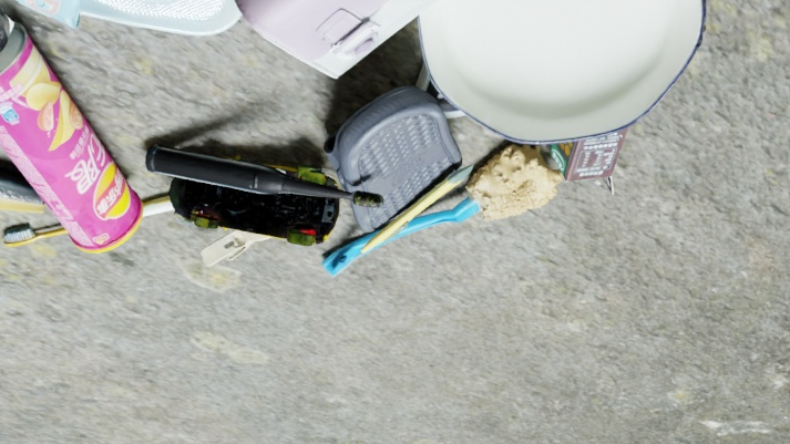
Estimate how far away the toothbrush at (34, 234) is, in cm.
93.7
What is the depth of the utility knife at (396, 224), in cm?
96.2
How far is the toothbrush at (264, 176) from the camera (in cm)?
85.0
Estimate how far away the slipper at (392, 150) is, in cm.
88.4
